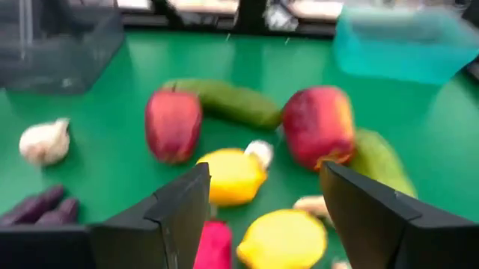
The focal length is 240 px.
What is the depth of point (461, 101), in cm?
38.8
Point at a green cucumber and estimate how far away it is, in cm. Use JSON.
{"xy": [227, 101], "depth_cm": 30.4}
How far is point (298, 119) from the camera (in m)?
0.26
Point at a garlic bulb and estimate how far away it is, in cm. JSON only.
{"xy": [45, 140], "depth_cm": 24.3}
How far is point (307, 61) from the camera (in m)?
0.43
